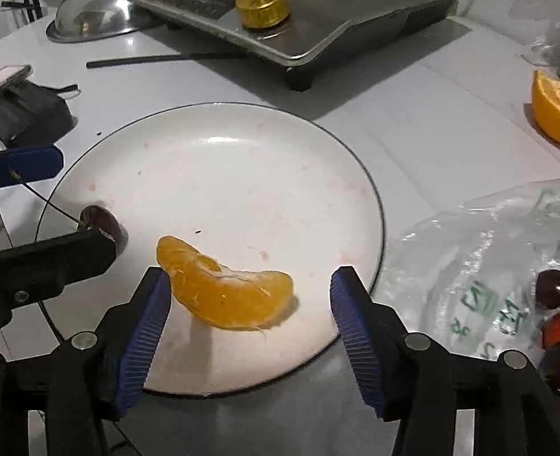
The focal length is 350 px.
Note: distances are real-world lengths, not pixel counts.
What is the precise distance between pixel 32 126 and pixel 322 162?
0.23 m

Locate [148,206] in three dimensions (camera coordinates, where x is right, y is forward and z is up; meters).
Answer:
(-0.080, 0.202, 0.012)

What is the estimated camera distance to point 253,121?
224 mm

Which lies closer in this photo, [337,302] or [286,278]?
[337,302]

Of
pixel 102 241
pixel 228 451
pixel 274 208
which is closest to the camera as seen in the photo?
pixel 102 241

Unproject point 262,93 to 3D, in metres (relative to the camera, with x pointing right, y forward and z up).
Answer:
(-0.015, 0.293, 0.119)

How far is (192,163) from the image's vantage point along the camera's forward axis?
22.3 cm

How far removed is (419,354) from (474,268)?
9.6 centimetres

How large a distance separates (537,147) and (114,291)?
36.0 cm

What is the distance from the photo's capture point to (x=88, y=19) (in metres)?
0.42

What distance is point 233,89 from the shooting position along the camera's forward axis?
29.7 centimetres

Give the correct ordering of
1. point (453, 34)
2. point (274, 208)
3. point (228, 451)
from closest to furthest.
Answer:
point (228, 451) → point (274, 208) → point (453, 34)

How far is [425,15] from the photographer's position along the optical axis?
341mm

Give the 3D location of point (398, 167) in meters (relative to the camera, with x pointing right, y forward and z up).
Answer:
(0.086, 0.239, 0.041)

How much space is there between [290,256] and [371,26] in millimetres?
217

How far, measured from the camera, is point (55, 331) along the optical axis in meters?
0.12

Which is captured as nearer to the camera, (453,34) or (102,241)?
(102,241)

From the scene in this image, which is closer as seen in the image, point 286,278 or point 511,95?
point 286,278

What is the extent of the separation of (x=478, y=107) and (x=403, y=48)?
128 mm

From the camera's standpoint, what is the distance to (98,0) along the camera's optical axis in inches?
16.26

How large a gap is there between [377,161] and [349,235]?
0.09 metres

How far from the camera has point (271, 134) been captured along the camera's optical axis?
22.3 cm

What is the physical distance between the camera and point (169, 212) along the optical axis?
20.0 centimetres
